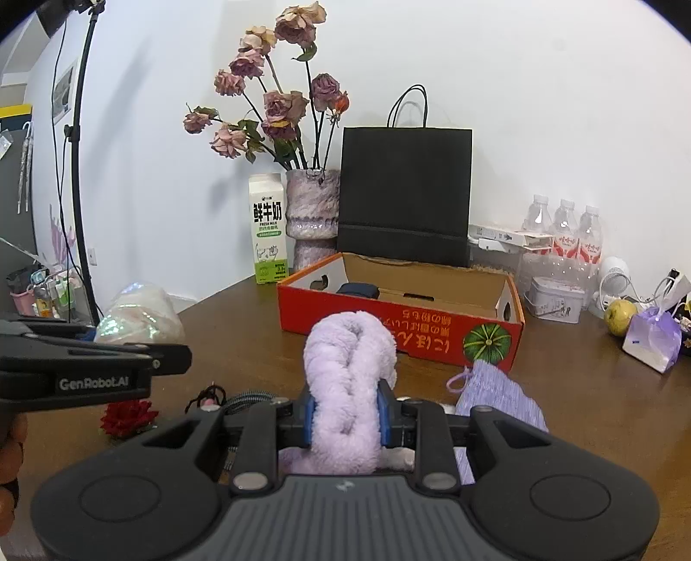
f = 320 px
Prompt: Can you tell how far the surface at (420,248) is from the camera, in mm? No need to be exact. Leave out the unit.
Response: 576

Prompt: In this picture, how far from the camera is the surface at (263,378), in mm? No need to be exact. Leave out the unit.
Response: 353

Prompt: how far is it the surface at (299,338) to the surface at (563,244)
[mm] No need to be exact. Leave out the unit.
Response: 530

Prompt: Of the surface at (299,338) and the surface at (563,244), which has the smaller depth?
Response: surface at (299,338)

